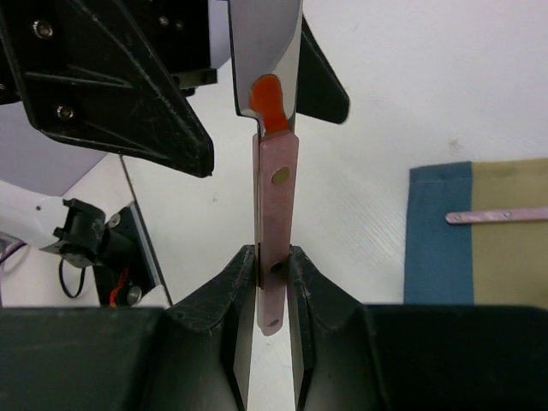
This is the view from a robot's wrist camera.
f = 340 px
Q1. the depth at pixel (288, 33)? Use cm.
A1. around 8.5 centimeters

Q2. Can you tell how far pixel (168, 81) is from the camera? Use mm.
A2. around 107 millimeters

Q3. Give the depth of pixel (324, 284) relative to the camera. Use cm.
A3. around 9.5 centimeters

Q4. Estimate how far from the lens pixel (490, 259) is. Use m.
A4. around 0.338 meters

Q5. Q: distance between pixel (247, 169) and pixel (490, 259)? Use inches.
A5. around 13.9 inches

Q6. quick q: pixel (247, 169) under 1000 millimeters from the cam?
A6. yes

